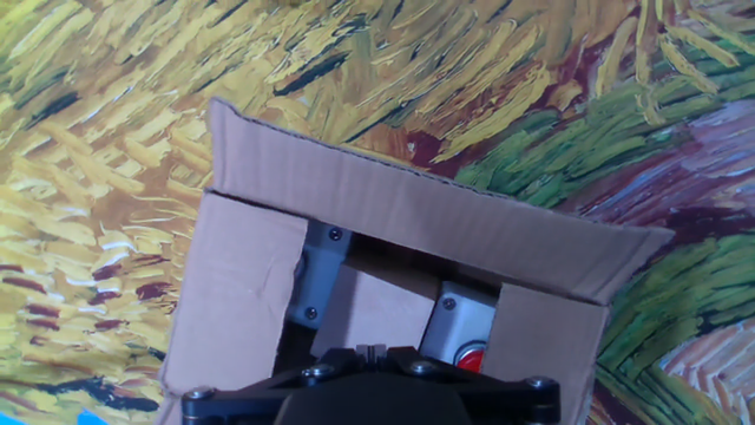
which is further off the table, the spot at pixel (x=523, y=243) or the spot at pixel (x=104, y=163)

Of the spot at pixel (x=523, y=243) and the spot at pixel (x=104, y=163), the spot at pixel (x=523, y=243) is higher.

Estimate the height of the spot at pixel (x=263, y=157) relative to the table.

Relative to the table, the height of the spot at pixel (x=263, y=157) is 15.4 cm.

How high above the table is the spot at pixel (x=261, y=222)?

Relative to the table, the height of the spot at pixel (x=261, y=222) is 14.1 cm.

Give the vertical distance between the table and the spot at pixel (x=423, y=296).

Relative to the table, the height of the spot at pixel (x=423, y=296) is 10.0 cm.

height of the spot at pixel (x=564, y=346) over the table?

Relative to the table, the height of the spot at pixel (x=564, y=346) is 15.8 cm.

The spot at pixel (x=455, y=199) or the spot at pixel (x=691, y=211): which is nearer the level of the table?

The one that's lower is the spot at pixel (x=691, y=211).

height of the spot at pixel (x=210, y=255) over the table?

The spot at pixel (x=210, y=255) is 13.8 cm above the table.

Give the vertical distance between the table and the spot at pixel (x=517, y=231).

Measured up from the table, the spot at pixel (x=517, y=231) is at 16.3 cm.

